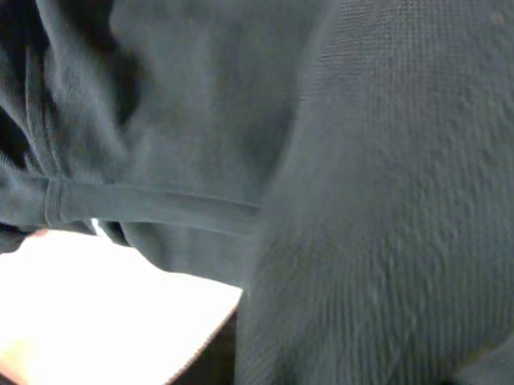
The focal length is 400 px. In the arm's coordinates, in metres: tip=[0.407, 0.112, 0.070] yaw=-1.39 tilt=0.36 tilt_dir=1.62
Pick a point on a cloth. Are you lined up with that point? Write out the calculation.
Cloth: at (187, 117)
Going straight down, the gripper lands at: (385, 183)
Error right in the picture ~ -0.078 m
Error up in the picture ~ 0.026 m
Picture right, in the arm's axes = (cos(yaw), sin(yaw)) = (cos(-1.39), sin(-1.39)) = (0.180, -0.984)
Picture up, in the arm's axes = (-sin(yaw), cos(yaw)) = (0.984, 0.180)
Move = error right * picture right + error up * picture up = -0.078 * (0.180, -0.984) + 0.026 * (0.984, 0.180) = (0.012, 0.081) m
Goal = tip + move = (0.407, 0.112) + (0.012, 0.081) = (0.419, 0.193) m
Distance to move = sqrt(0.012**2 + 0.081**2) = 0.082 m
Lined up (within 0.02 m)? 0.082 >= 0.02, so no
